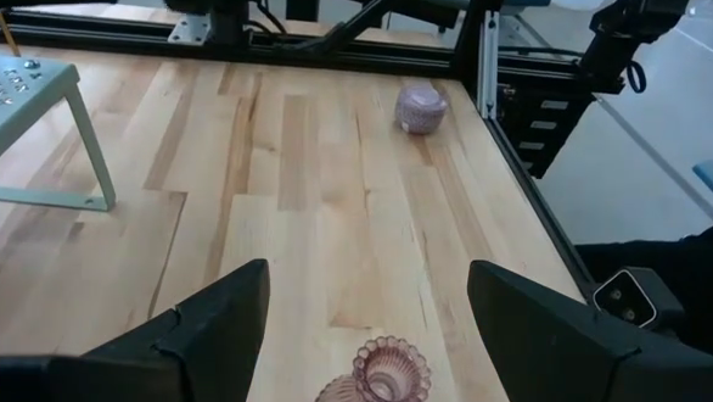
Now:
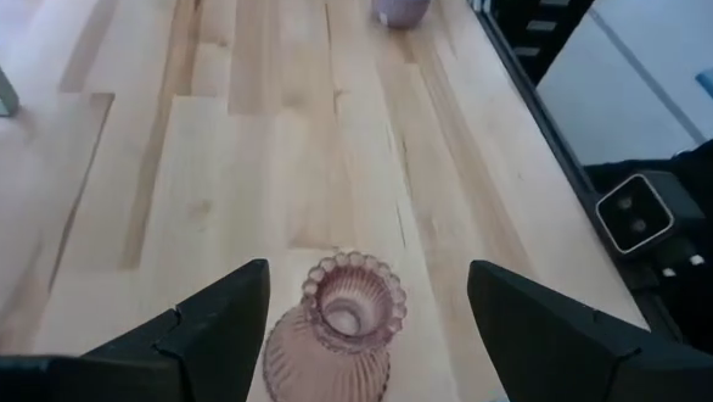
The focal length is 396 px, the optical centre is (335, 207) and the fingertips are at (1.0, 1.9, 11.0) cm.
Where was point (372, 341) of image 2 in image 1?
out of view
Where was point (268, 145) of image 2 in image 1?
[310, 237]
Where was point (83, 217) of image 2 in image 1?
[163, 296]
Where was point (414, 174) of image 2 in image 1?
[433, 264]
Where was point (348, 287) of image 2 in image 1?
[385, 363]
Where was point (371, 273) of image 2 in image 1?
[403, 353]
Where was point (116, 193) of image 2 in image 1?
[189, 277]
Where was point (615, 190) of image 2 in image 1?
[607, 283]
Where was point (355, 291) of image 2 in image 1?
[390, 367]
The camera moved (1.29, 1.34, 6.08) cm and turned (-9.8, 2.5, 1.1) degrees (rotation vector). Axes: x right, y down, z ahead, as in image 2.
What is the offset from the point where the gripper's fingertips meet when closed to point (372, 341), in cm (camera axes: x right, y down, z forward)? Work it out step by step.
Match in image 1: out of view, so can't triangulate
Depth ≈ 13.8 cm
Right of the camera = (x − centre x) × depth / focal length = (372 − 335) × 13.8 / 396 = 1.3 cm
Down from the camera = (y − centre y) × depth / focal length = (341 − 207) × 13.8 / 396 = 4.7 cm
Offset = (right, down, depth) − fingertips = (1.3, 4.7, 13.8) − (1.0, 1.9, 11.0) = (0.3, 2.8, 2.8) cm
Between the fingers? no
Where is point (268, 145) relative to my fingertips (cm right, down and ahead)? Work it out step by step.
Match in image 1: (310, 237)
Lens distortion: small
With the camera's turn undone = (310, 237) rotated by (9.8, -2.5, -1.1) degrees = (292, 170)
Disparity in y = 170 − 145 = 25 px
Pixels from centre = 170 − 207 = -37 px
Depth = (focal length × move down − pixels from centre × move ahead) / disparity = (396 × 1.34 − (-37) × 6.08) / 25 = (530.64 − (-224.96)) / 25 = 755.6 / 25 = 30.2 cm
Right of the camera = (x − centre x) × depth / focal length = (268 − 335) × 30.2 / 396 = -5.1 cm
Down from the camera = (y − centre y) × depth / focal length = (145 − 207) × 30.2 / 396 = -4.7 cm
Offset = (right, down, depth) − fingertips = (-5.1, -4.7, 30.2) − (1.0, 1.9, 11.0) = (-6.1, -6.6, 19.2) cm
Between the fingers? no
